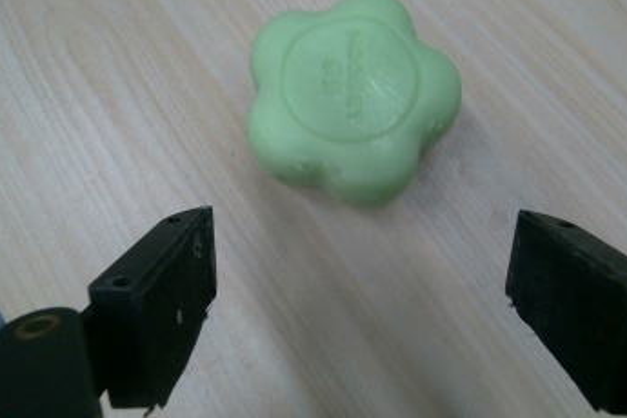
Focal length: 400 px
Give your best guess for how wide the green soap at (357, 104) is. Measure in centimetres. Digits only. 5.8
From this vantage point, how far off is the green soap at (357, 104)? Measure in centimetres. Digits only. 10.7
